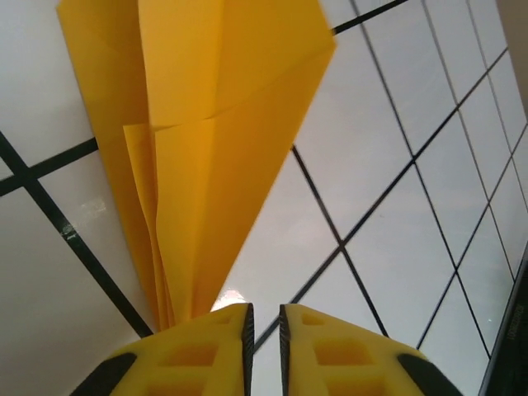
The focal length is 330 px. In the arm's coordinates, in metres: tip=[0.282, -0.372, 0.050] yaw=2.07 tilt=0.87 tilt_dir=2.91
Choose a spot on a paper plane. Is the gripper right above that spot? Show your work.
Paper plane: pixel (206, 148)
Going straight down, the gripper lands at: (206, 302)
Offset right in the image ~ -0.006 m
Offset up in the image ~ 0.057 m
Image right, in the arm's axes = (cos(yaw), sin(yaw)) = (cos(2.07), sin(2.07)) = (-0.479, 0.878)
Image up, in the arm's axes = (-sin(yaw), cos(yaw)) = (-0.878, -0.479)
Move = offset right * image right + offset up * image up = -0.006 * (-0.479, 0.878) + 0.057 * (-0.878, -0.479) = (-0.047, -0.033) m
Goal = tip + move = (0.282, -0.372) + (-0.047, -0.033) = (0.235, -0.405) m
Distance to move = sqrt((-0.047)**2 + (-0.033)**2) = 0.057 m
Lined up (within 0.02 m)? 0.057 >= 0.02, so no
